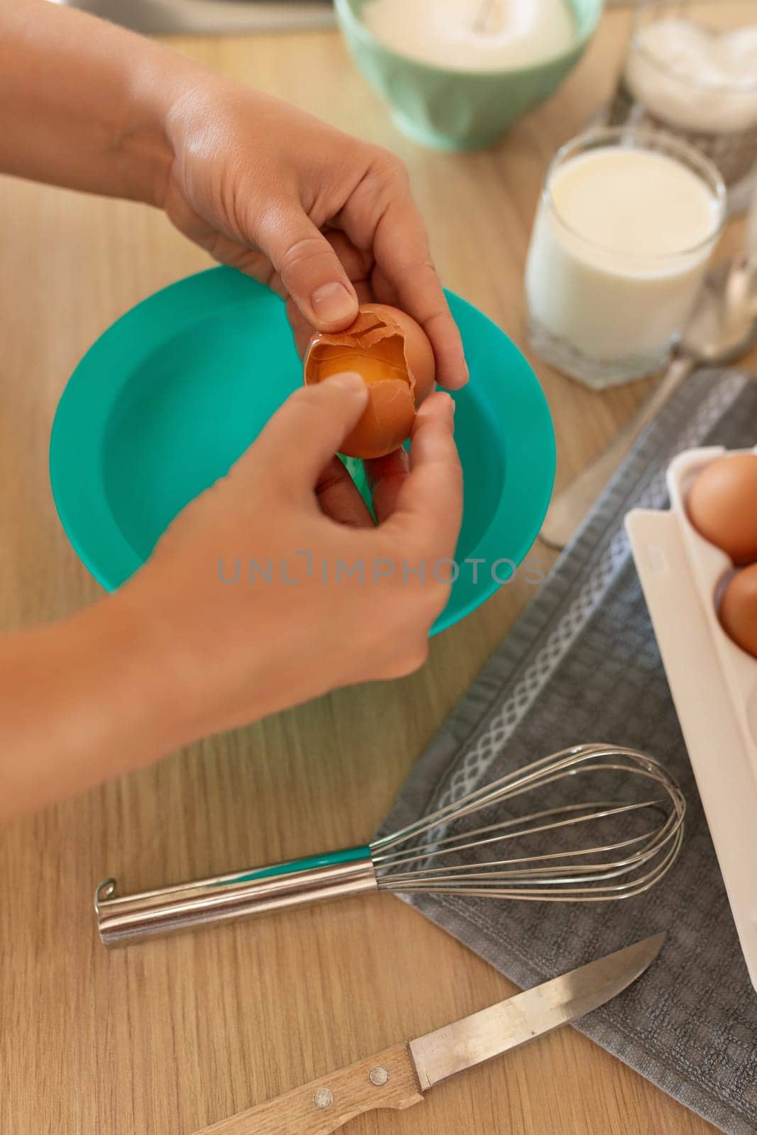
length the metal whisk please
206 mm

I want to know how far the cracked brown egg seen at (x=382, y=372) is from the camera.
399 mm

How much length does the glass of milk seen at (x=619, y=252) have?
113 mm

How far off is the cracked brown egg seen at (x=382, y=372) from the glass of milk seen at (x=619, y=252)?
133 mm

I'd like the distance from the camera to the metal whisk.
410 mm

I'm about to grab the cracked brown egg seen at (x=382, y=372). How wide is it?
45 mm

